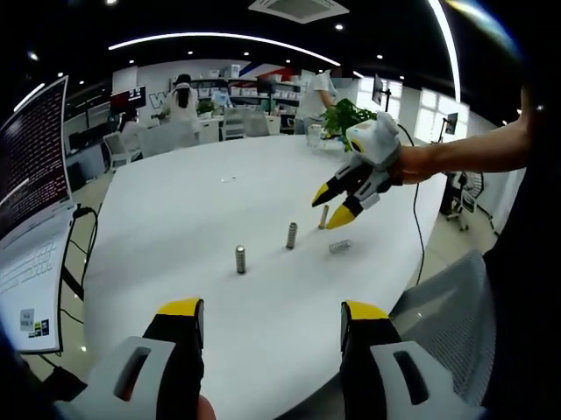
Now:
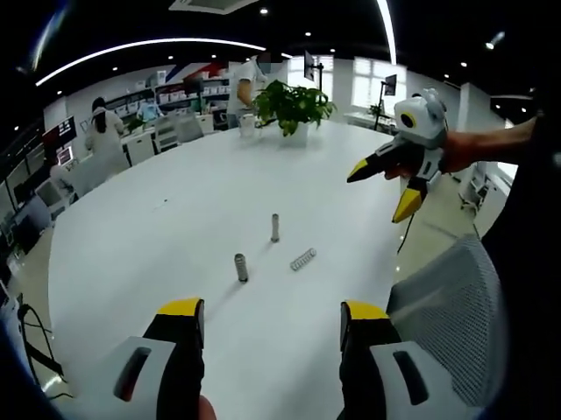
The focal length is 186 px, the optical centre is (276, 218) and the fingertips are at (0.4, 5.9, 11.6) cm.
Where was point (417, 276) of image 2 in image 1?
[426, 282]
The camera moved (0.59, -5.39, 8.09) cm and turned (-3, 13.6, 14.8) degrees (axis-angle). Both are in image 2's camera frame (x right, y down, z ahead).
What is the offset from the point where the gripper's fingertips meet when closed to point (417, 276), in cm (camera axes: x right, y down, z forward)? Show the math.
In image 1: (426, 282)
Lens distortion: too large to triangulate
Depth by eye ≈ 21.6 cm
Right of the camera ≈ 22.0 cm
Down from the camera ≈ 9.2 cm
From the fingertips = (right, down, depth) − fingertips = (22.0, 9.2, 21.6) − (0.4, 5.9, 11.6) = (21.6, 3.3, 10.0) cm
Would closing now pinch that exact spot? no
